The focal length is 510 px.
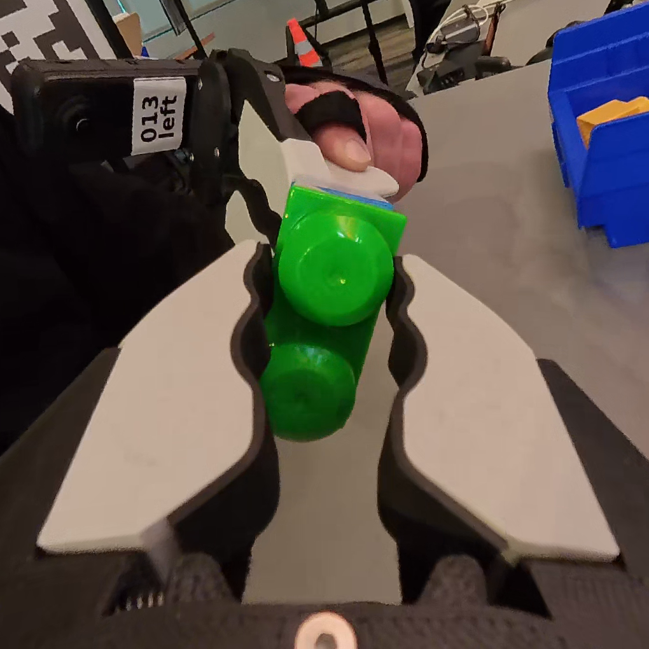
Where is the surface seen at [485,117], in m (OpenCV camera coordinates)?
(0.197, -0.255, 0.611)

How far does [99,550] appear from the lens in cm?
6.5

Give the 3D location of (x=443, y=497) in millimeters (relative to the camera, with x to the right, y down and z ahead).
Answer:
(16, 23, 71)

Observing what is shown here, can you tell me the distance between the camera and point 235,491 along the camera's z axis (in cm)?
7.2

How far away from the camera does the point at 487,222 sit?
448 millimetres

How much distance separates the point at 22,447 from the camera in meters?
0.077

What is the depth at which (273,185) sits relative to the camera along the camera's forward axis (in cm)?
19.7

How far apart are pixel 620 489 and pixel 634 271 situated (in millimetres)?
322

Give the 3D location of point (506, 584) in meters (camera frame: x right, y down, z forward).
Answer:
(0.023, 0.032, 0.067)

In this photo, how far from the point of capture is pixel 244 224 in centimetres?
22.6

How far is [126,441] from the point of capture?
0.078 metres

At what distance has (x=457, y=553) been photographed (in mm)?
70

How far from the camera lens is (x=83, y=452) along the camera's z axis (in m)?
0.076
